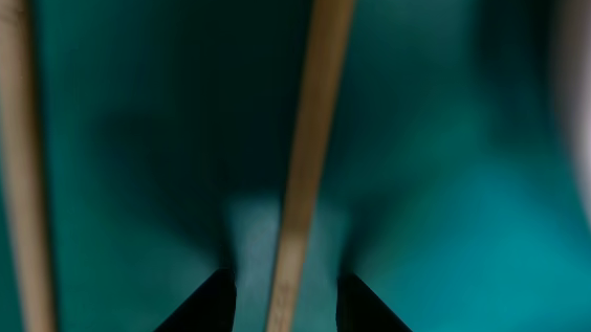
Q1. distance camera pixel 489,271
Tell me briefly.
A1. From the viewpoint of this photo, pixel 489,271 is 10.1cm away.

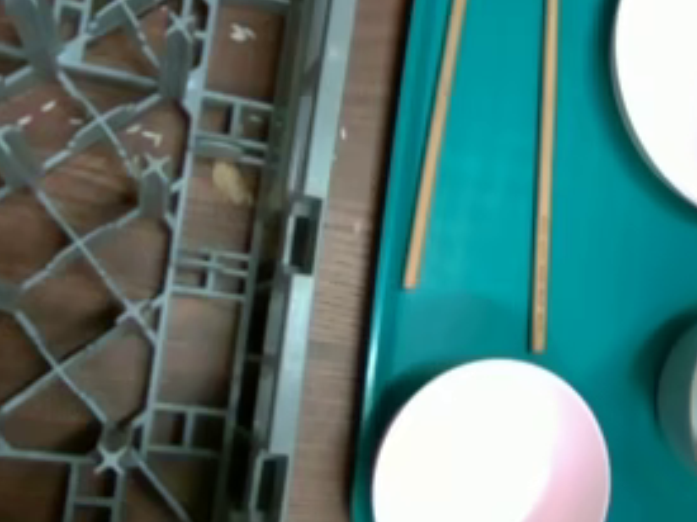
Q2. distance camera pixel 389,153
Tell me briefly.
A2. From the viewpoint of this photo, pixel 389,153 is 42.6cm away.

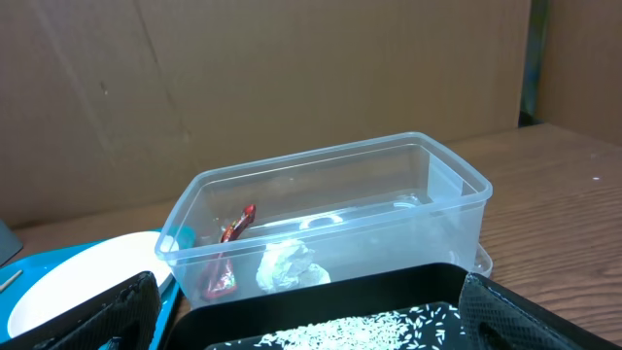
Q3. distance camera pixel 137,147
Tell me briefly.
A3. From the viewpoint of this photo, pixel 137,147 is 58.3cm away.

